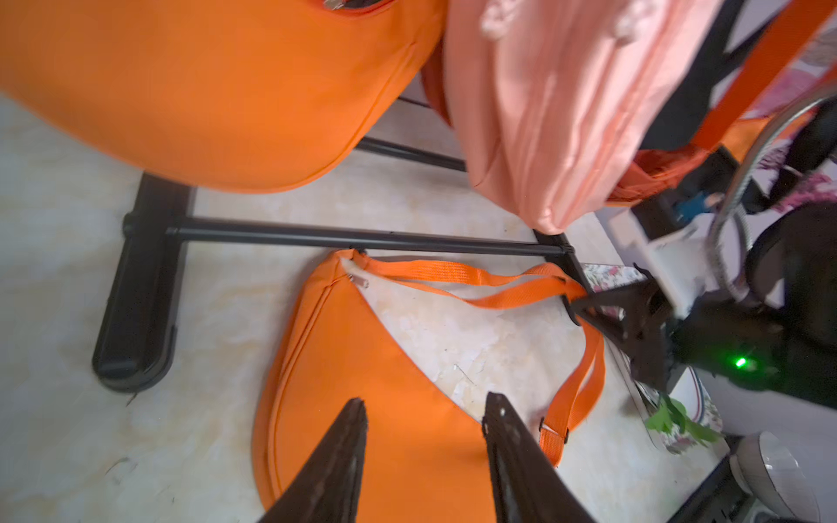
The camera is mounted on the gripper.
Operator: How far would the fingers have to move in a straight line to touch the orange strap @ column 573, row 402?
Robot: 372 mm
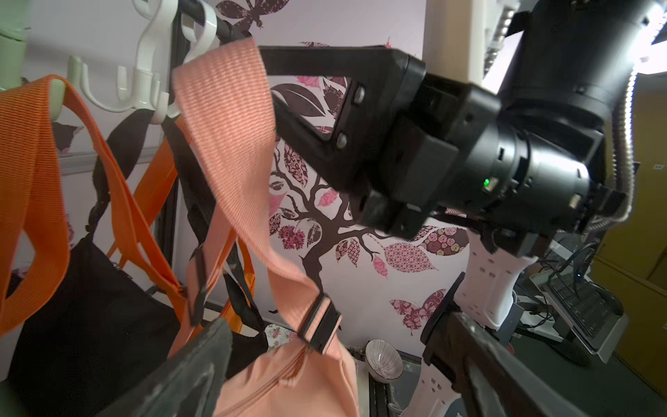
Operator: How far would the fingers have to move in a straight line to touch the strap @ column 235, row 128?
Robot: 91 mm
